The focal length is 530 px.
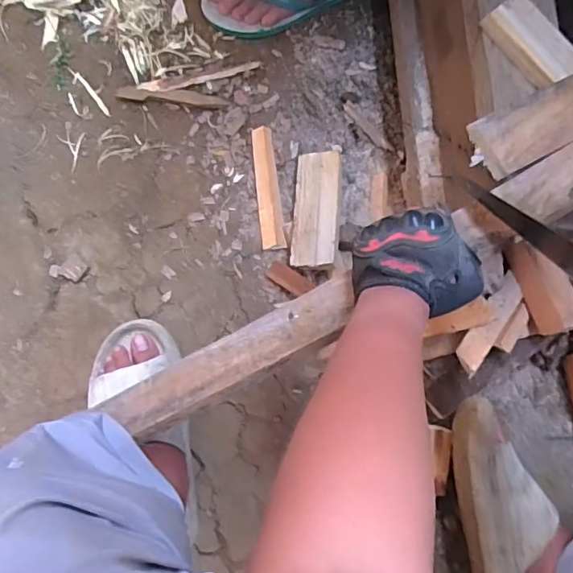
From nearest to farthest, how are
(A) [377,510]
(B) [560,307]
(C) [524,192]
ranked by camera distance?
1. (A) [377,510]
2. (C) [524,192]
3. (B) [560,307]

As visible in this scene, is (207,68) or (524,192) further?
(207,68)

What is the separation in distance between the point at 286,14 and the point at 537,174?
455 mm

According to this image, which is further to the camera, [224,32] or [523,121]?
[224,32]

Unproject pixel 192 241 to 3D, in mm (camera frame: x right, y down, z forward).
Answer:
(-132, -64, 747)

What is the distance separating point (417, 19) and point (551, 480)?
2.077ft

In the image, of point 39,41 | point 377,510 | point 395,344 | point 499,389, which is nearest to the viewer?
point 377,510

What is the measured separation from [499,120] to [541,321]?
0.269 metres

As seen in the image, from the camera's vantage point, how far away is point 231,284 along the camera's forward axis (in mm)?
738

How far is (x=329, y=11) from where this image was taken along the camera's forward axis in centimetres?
80.6

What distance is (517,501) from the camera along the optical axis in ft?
1.897

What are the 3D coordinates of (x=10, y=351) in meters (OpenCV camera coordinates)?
(-0.378, 0.089, 0.728)

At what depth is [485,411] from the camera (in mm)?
600

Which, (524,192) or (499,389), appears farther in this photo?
(499,389)

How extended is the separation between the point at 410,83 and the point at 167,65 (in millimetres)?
359

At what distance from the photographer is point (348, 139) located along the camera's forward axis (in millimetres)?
779

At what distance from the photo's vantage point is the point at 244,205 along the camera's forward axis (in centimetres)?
75.7

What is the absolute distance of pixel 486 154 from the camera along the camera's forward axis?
51.3cm

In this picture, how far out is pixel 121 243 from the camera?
75.1cm

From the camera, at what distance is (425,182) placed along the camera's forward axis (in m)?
0.655

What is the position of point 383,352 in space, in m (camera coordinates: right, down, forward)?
(0.064, 0.044, 0.350)

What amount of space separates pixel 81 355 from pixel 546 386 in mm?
627

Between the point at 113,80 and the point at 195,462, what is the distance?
0.563 metres
